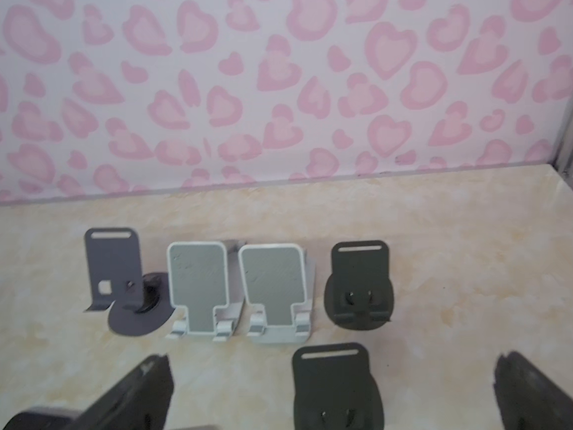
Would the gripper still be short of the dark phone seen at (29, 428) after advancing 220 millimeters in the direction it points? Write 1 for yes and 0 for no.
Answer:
0
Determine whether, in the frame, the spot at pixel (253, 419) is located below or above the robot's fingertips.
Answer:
Below.
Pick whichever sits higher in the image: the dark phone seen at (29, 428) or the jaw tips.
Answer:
The jaw tips.
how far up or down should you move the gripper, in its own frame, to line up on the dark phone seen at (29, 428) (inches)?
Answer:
Down: 9.6 inches.
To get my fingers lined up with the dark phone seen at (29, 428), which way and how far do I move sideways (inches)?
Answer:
Left: 11.1 inches.
